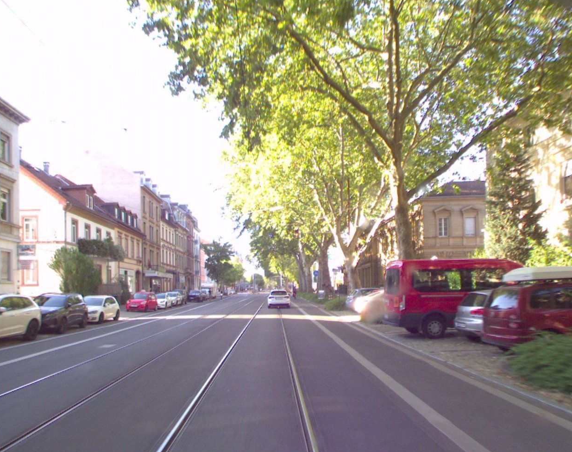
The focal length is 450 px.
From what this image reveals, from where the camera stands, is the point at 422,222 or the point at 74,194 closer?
the point at 74,194

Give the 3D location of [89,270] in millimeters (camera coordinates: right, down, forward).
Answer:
(-14841, 3309, 32847)

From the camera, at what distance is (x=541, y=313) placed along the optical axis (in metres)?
9.62

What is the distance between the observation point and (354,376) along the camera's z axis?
7565mm

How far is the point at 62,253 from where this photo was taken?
3272cm

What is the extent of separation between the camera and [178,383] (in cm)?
692

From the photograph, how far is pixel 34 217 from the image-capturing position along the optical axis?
3336 centimetres

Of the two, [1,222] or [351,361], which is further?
[1,222]

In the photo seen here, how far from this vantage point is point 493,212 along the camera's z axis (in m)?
26.2

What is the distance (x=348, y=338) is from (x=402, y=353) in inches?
124

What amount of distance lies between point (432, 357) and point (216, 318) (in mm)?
14618

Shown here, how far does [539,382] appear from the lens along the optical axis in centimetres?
705

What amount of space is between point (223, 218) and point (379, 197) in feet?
69.8

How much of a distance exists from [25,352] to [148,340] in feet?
11.1

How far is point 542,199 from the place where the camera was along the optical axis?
80.9 ft

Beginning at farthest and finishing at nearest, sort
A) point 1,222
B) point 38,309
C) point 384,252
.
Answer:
point 384,252
point 1,222
point 38,309

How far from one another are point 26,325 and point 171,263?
193 ft

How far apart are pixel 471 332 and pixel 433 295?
182 cm

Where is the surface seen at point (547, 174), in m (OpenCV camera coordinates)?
(15.47, -2.87, 28.26)

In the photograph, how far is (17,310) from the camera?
1451cm

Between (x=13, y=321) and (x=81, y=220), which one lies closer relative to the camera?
(x=13, y=321)

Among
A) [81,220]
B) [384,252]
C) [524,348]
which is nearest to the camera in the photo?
[524,348]

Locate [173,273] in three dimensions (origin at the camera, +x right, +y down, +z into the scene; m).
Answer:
(-17.63, 7.38, 68.77)
